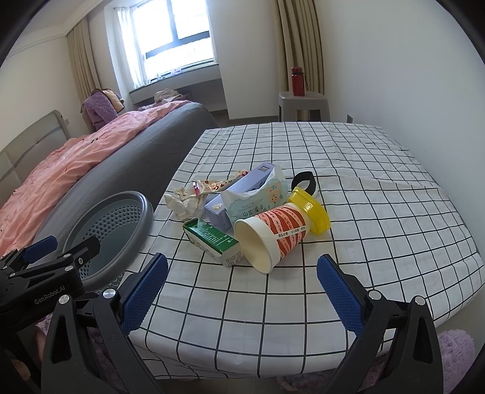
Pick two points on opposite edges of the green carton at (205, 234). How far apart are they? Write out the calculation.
Real size ≈ 9.1 cm
Edge pixels: (186, 221), (241, 259)
Size in pixels = √((241 − 186)² + (259 − 221)²) = 67 px
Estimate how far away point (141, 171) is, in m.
0.628
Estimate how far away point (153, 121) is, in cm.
84.6
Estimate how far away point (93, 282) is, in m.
0.208
